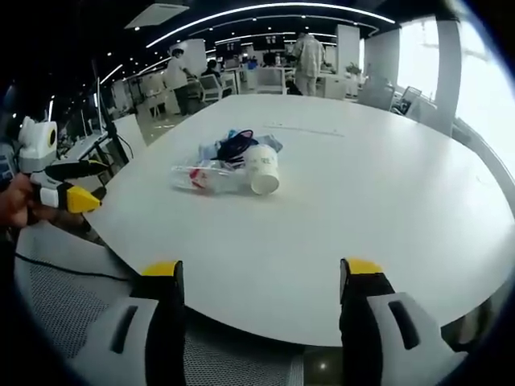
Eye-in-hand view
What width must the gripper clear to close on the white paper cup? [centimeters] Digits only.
5.9
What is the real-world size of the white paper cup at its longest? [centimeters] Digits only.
10.2
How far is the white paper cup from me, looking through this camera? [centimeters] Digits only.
30.6
